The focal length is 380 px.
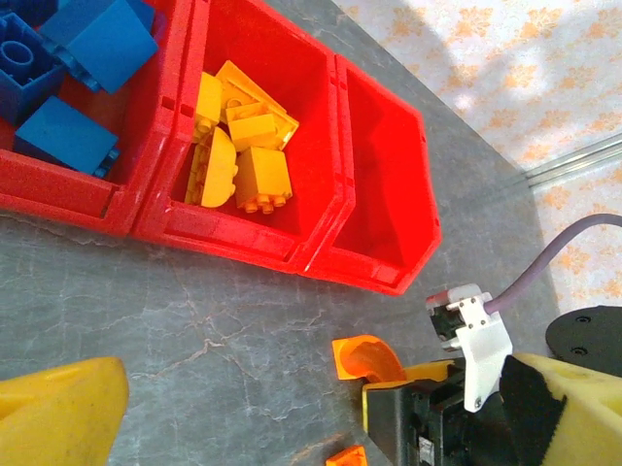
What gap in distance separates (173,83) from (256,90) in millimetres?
135

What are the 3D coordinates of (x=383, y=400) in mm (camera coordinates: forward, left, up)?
(276, -56, -121)

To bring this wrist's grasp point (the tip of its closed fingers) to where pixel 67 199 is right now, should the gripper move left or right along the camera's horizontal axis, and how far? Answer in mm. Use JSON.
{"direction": "left", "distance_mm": 121}

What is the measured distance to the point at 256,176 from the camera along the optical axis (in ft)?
0.912

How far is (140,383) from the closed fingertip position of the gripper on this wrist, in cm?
16.8

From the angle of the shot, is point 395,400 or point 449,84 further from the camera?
point 449,84

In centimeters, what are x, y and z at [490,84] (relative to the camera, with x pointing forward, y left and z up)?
(64.8, -31.5, 25.5)

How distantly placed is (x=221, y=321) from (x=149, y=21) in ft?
0.689

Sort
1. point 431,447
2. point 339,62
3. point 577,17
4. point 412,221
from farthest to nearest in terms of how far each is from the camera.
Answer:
point 577,17 → point 412,221 → point 339,62 → point 431,447

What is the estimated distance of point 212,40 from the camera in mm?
290

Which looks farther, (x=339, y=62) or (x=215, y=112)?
(x=339, y=62)

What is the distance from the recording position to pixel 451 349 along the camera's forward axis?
0.859ft

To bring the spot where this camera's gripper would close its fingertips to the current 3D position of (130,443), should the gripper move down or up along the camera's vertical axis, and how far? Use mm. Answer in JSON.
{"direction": "down", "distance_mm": 80}

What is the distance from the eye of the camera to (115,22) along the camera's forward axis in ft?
0.618

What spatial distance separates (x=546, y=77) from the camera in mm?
628

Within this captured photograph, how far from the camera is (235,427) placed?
0.248 metres

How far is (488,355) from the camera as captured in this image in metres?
0.250

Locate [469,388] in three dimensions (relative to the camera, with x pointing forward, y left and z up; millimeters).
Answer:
(244, -105, -100)

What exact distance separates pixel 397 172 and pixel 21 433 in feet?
1.178

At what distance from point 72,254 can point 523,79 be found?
70.4cm

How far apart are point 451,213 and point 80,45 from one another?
476mm

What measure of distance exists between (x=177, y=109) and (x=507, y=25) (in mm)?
560

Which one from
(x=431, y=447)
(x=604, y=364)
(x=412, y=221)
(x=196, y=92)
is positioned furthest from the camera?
(x=412, y=221)

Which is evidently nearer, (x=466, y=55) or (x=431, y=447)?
(x=431, y=447)

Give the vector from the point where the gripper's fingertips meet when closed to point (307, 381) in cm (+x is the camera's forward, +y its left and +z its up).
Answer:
(20.1, 0.0, -7.9)

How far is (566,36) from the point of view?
563mm

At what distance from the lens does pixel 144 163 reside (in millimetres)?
196
